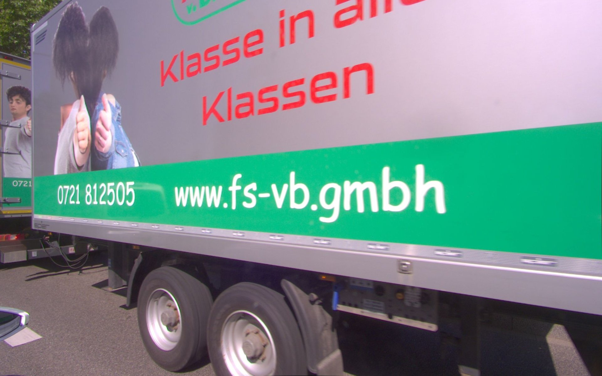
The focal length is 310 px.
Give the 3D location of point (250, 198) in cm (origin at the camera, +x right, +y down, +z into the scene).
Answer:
(-33, 3, 200)

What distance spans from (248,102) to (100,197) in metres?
5.33

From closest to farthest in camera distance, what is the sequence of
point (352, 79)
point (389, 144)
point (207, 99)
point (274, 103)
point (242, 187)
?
point (389, 144)
point (352, 79)
point (274, 103)
point (242, 187)
point (207, 99)

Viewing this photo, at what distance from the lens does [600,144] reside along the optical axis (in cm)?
111

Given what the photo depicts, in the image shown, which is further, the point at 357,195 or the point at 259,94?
the point at 259,94

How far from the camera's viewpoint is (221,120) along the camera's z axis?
2142mm

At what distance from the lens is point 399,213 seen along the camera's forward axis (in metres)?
1.71

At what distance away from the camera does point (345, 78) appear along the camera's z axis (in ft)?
4.93

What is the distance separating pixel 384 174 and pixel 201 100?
1452mm

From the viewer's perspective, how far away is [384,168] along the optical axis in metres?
1.38

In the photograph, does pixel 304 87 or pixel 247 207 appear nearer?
pixel 304 87

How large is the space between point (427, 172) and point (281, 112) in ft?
2.78

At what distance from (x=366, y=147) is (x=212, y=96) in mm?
1255

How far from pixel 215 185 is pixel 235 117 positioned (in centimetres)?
48

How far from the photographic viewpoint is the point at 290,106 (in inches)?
73.7

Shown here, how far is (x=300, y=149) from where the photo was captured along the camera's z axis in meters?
1.64

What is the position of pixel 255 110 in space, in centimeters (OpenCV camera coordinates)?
(-29, -51, 197)

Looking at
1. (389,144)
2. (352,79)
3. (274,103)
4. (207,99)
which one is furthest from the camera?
(207,99)

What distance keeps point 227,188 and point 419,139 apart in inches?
50.0

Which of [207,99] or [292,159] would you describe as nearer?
[292,159]

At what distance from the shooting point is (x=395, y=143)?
136 cm

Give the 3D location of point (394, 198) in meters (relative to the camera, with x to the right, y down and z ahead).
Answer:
(0.43, 0.02, 1.42)

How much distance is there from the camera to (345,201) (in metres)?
1.67
